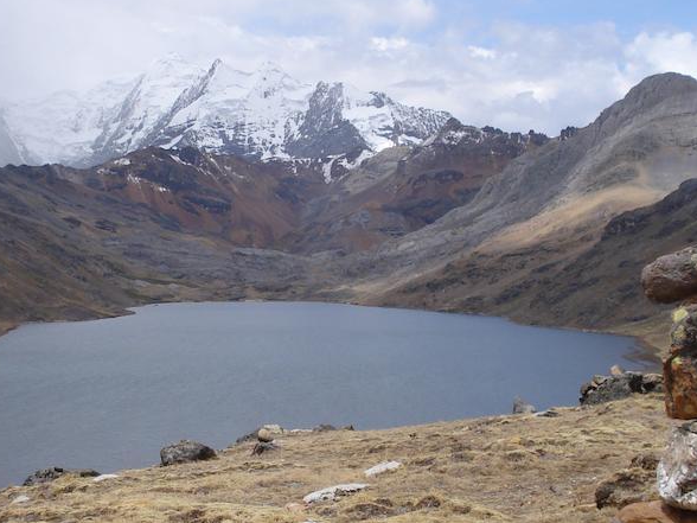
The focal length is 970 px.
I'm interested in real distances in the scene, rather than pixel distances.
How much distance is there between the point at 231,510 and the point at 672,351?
15.2 metres

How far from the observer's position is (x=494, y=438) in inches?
1353

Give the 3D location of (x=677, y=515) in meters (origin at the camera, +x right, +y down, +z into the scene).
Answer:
(3.61, 2.83, 11.50)

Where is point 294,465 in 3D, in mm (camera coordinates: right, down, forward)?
(-1952, 7148, 34001)

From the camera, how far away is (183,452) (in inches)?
1554

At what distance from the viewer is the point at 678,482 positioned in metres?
11.4

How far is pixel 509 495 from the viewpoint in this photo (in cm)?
2676

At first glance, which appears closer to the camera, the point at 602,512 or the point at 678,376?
the point at 678,376

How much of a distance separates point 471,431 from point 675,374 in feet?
87.2

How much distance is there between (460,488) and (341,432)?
56.6 ft

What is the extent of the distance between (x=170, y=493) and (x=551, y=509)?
1195 centimetres

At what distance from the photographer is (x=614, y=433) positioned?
106ft

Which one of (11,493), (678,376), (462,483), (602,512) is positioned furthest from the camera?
(11,493)

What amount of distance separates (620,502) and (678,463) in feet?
39.6

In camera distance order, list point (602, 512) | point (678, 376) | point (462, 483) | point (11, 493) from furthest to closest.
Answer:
1. point (11, 493)
2. point (462, 483)
3. point (602, 512)
4. point (678, 376)

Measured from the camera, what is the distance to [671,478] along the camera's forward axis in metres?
11.4

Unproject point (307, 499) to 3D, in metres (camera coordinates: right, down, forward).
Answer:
(-1.19, 6.61, 26.99)

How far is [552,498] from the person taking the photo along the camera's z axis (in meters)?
25.8

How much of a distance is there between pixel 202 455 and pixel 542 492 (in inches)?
677

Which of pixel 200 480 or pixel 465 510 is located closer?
pixel 465 510

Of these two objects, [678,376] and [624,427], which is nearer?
[678,376]

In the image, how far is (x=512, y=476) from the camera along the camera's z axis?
28824mm

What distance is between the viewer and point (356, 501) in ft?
86.1
